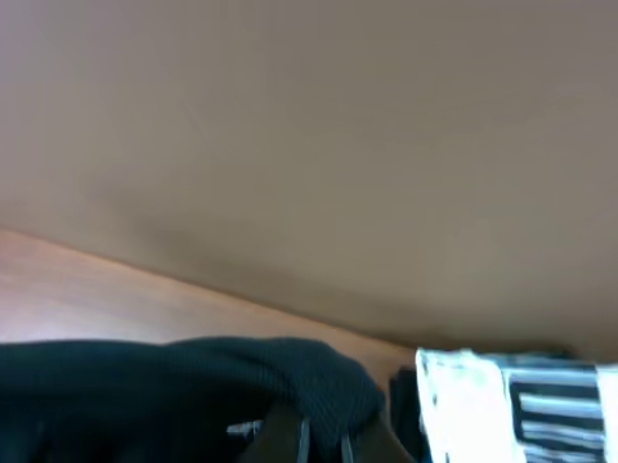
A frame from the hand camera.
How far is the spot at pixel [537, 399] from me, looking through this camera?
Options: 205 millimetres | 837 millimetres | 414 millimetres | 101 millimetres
414 millimetres
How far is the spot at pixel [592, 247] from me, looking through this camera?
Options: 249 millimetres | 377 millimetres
377 millimetres
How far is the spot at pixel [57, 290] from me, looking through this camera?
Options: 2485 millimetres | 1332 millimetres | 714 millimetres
714 millimetres
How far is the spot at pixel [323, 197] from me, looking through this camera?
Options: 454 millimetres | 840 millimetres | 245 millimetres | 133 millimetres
454 millimetres
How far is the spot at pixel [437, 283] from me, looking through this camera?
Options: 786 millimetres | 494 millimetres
494 millimetres
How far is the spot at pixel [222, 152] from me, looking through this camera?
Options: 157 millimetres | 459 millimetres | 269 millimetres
459 millimetres
